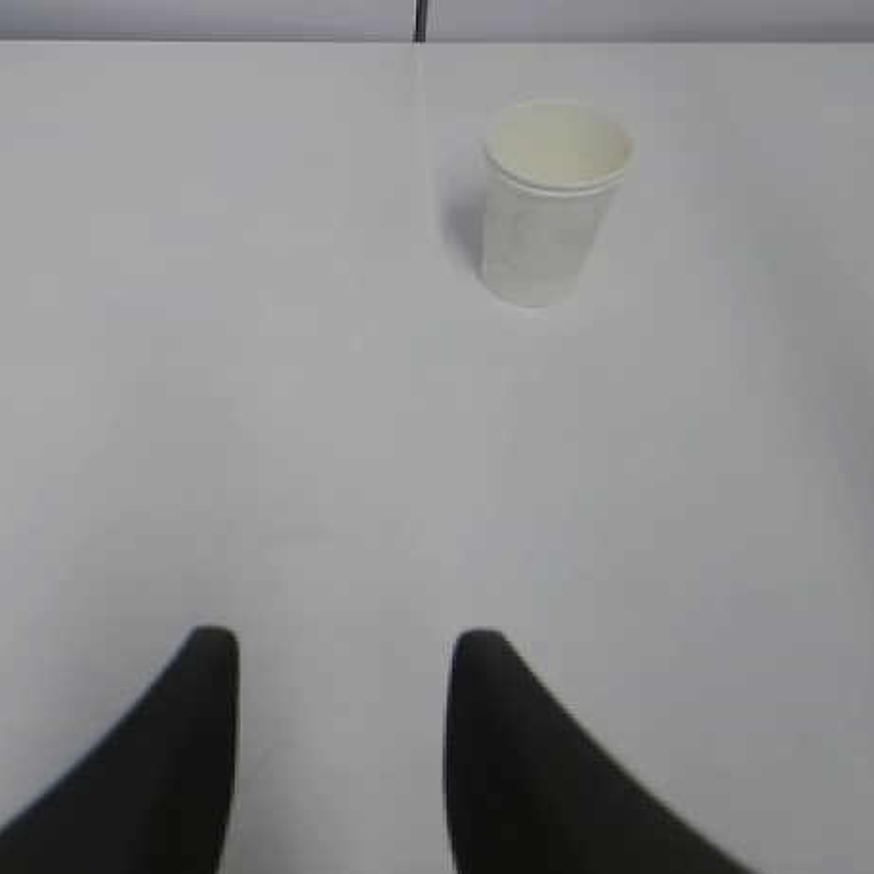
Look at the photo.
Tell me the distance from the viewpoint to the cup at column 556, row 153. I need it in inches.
19.0 in

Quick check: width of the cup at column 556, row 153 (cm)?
6.1 cm

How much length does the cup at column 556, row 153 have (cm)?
10.2 cm

